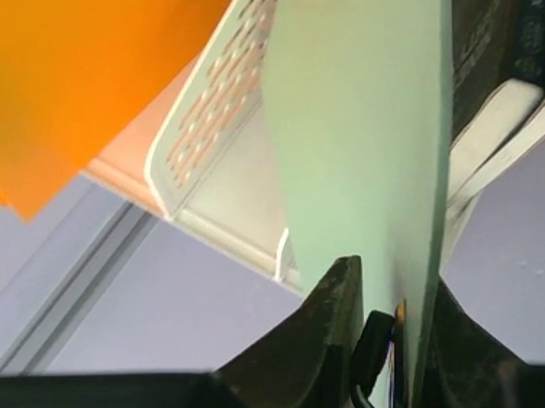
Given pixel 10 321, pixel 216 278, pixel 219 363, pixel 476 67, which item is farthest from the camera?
pixel 10 321

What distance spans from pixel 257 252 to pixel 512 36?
221 millimetres

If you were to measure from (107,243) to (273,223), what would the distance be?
1.041 feet

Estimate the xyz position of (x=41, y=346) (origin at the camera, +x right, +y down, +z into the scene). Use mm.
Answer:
(-214, 136, 648)

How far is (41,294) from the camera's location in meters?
0.661

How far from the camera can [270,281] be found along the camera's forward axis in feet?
1.830

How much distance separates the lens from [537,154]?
48.2cm

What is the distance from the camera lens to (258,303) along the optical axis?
55.1 cm

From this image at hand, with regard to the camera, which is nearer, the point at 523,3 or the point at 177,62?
the point at 523,3

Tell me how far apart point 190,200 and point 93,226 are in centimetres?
29.6

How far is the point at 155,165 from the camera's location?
0.360 m

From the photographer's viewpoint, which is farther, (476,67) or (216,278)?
(216,278)

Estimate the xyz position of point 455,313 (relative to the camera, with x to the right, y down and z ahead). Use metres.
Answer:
(0.031, 0.018, 0.102)

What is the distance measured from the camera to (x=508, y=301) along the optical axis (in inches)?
16.73

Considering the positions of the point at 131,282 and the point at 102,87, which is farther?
the point at 131,282

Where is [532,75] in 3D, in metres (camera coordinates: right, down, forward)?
(0.098, -0.049, 0.223)

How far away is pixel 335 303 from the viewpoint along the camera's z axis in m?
0.111

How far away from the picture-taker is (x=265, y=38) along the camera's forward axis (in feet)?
1.348

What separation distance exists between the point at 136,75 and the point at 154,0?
0.052 m

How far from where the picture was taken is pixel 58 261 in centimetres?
66.9

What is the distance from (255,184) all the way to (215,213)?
1.28 inches

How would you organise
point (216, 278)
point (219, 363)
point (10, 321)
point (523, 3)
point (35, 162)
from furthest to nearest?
1. point (10, 321)
2. point (216, 278)
3. point (219, 363)
4. point (35, 162)
5. point (523, 3)
